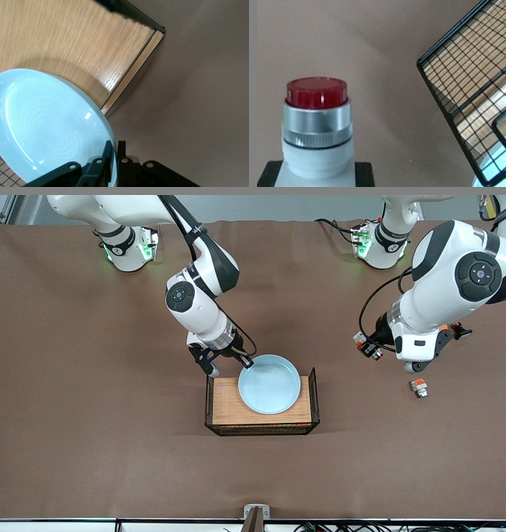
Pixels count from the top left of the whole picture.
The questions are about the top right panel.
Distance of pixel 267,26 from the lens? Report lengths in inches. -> roughly 17.8 inches
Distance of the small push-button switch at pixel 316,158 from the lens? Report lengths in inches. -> roughly 5.4 inches
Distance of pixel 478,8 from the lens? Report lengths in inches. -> roughly 18.2 inches
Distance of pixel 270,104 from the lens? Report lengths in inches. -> roughly 19.6 inches
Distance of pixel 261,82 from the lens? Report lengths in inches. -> roughly 19.0 inches
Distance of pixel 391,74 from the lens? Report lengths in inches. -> roughly 19.4 inches
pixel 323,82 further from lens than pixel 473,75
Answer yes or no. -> no
